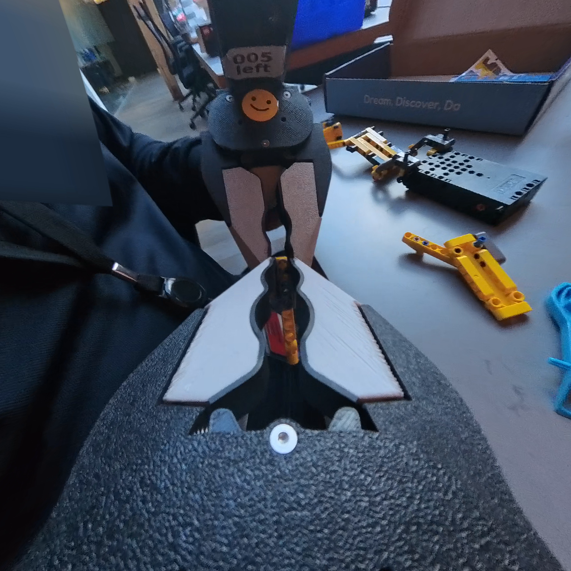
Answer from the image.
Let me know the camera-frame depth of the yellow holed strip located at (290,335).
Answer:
15.7 centimetres.
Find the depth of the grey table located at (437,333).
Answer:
18.0 centimetres.
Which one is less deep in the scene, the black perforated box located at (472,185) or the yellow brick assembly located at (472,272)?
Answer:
The yellow brick assembly.
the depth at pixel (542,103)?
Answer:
27.8 centimetres.
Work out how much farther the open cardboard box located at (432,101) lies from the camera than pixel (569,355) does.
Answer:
20.2 centimetres.
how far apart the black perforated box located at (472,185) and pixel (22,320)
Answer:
35.8 centimetres.
